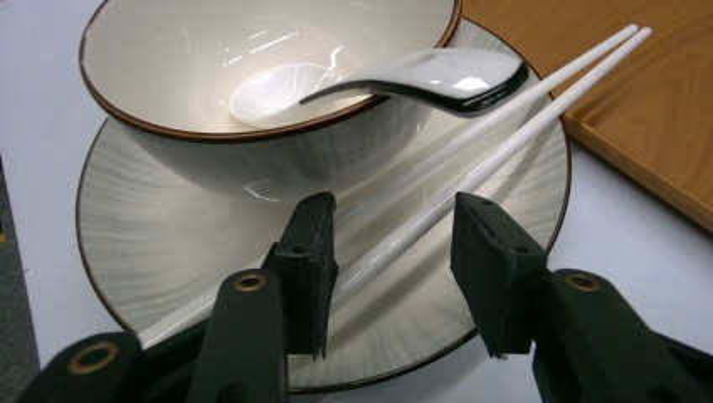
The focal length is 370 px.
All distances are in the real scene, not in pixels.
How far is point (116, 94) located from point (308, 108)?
0.184ft

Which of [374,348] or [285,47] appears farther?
[285,47]

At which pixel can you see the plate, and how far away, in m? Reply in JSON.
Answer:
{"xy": [170, 244], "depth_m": 0.143}

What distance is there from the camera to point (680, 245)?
0.441 ft

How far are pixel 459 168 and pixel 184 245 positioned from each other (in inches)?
4.58

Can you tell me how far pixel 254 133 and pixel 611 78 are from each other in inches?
7.13

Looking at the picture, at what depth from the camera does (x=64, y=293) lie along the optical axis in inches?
5.84

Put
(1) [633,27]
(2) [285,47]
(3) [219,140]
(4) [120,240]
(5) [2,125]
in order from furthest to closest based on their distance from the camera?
(5) [2,125], (1) [633,27], (2) [285,47], (4) [120,240], (3) [219,140]

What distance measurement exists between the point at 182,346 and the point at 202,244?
90 millimetres

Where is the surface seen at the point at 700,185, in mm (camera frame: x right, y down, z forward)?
(136, -6, 144)

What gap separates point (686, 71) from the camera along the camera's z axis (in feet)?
0.573

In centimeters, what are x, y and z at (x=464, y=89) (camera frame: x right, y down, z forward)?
(1.8, -1.9, 6.1)

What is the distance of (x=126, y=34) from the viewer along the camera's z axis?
0.121 meters

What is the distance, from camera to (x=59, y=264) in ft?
0.510

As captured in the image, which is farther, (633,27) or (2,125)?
(2,125)

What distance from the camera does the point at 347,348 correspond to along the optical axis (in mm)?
113

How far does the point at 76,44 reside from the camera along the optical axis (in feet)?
0.777

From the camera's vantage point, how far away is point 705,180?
14.4 centimetres
